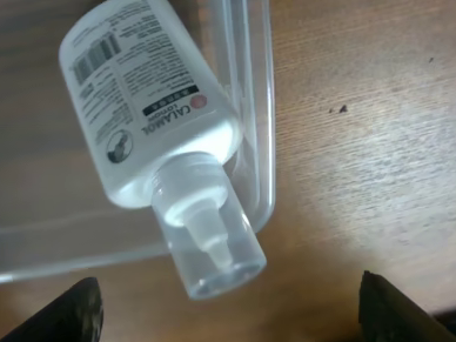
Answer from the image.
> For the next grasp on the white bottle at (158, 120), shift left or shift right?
Left for the white bottle at (158, 120).
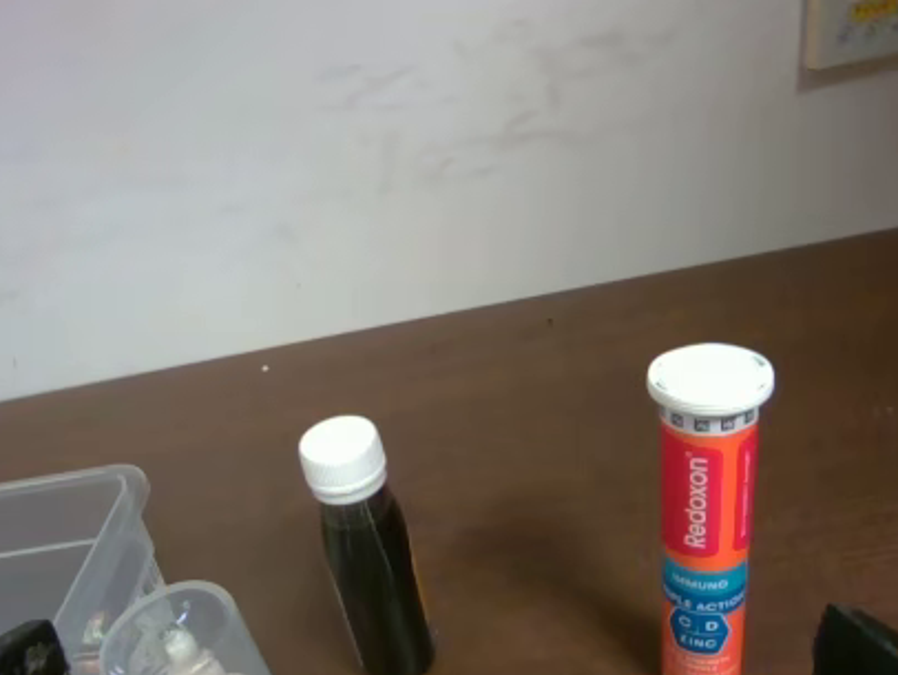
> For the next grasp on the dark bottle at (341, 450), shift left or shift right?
Left for the dark bottle at (341, 450).
